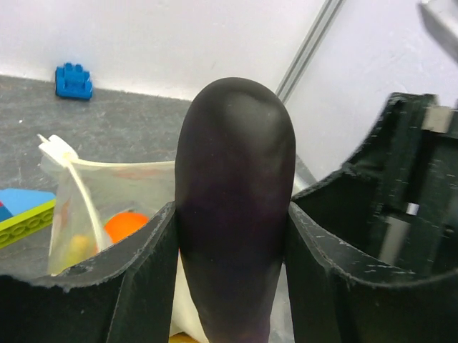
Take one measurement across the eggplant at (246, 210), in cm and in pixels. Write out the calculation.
Actual size ≈ 4.5 cm
Opposite edges: (175, 209), (287, 211)
Size in the image = √((287 − 175)² + (211 − 209)²) = 112 px
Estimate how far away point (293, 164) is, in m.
0.121
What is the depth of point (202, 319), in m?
0.143
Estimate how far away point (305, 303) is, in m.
0.093
